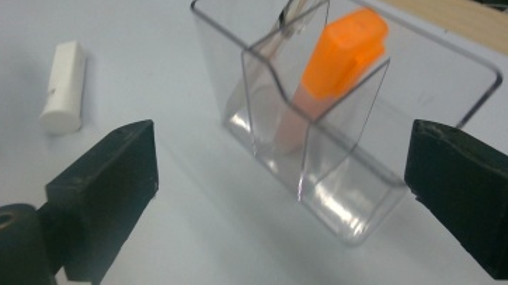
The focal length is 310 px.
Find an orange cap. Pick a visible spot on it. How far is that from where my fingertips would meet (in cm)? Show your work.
Where the fingertips would meet: at (279, 133), depth ≈ 11.2 cm
Orange cap: at (348, 47), depth ≈ 10.9 cm
Forward = object depth - fingertip depth = 10.9 - 11.2 = -0.3 cm
Right of the fingertips ≈ 2.5 cm
Down from the fingertips ≈ -3.1 cm
Distance = √(forward² + right² + down²) = √((-0.3)² + 2.5² + (-3.1)²) = 4.0 cm
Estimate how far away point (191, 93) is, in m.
0.254
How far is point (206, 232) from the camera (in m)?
0.184
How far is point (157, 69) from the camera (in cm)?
27.4
